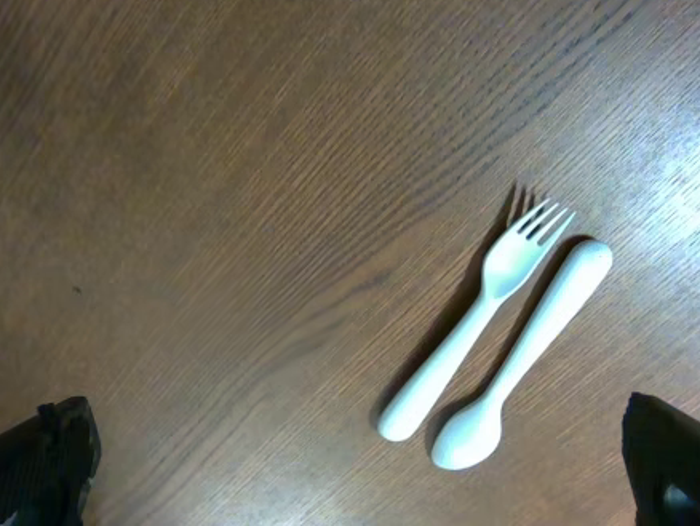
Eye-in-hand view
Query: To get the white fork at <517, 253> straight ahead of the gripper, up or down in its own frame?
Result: down
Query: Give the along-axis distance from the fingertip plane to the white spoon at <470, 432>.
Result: around 14.8 centimeters
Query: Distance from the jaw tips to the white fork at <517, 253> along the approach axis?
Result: around 15.7 centimeters
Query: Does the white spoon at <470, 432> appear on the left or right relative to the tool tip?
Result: right
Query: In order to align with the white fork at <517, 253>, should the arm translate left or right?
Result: right
